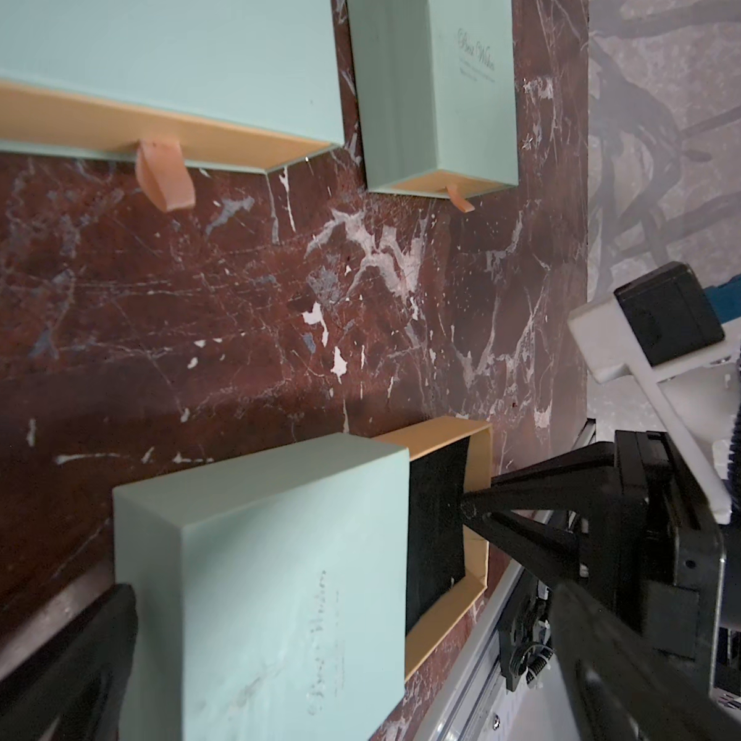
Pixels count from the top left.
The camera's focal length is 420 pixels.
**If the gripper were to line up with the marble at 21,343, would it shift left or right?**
left

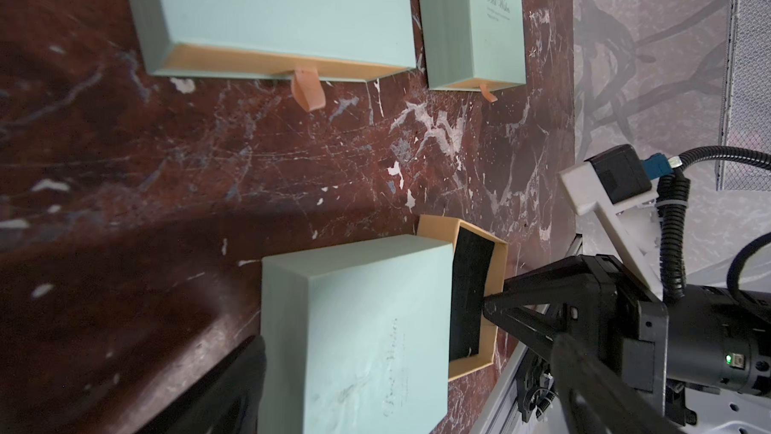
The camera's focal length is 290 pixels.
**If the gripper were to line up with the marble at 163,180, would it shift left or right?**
left

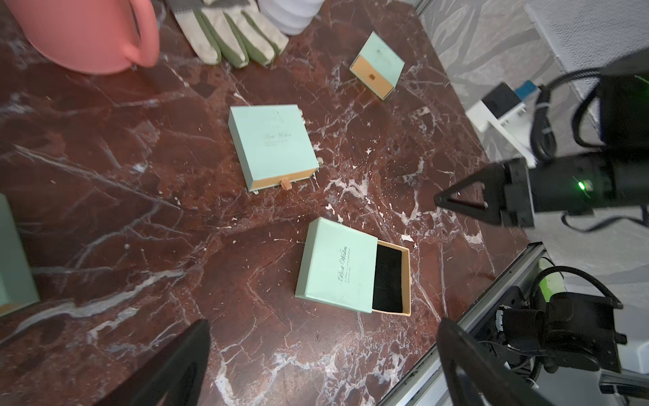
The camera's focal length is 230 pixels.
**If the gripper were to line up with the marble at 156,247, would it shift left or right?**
left

